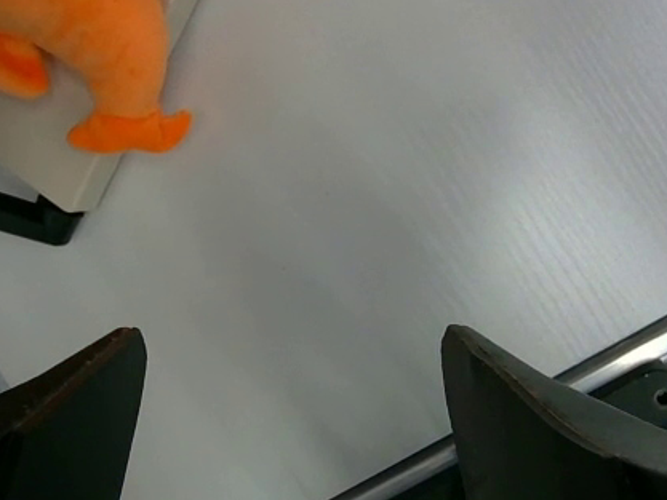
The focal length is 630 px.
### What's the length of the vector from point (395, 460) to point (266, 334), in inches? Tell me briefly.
About 3.9 inches.

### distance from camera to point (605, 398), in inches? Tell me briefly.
About 12.2 inches from the camera.

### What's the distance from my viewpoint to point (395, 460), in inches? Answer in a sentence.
It's roughly 13.6 inches from the lens.

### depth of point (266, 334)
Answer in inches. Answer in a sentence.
I'd say 13.6 inches.

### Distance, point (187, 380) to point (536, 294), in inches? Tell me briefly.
Somewhere around 7.8 inches.

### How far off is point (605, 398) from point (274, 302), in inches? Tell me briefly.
Roughly 6.8 inches.

